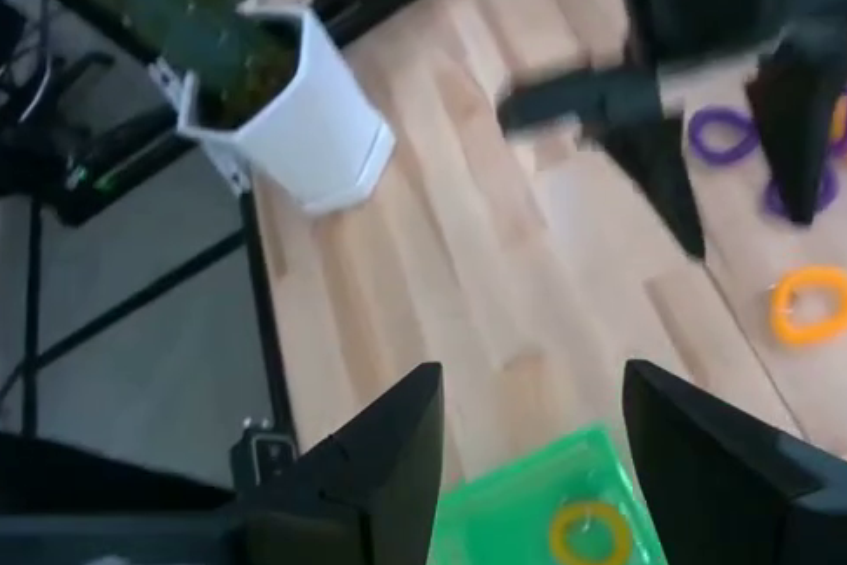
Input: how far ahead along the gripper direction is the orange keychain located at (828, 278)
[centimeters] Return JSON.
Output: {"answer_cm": 25.5}
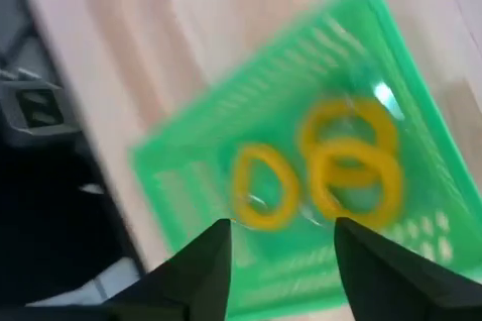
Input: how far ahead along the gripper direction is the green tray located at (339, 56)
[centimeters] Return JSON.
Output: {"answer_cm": 7.3}
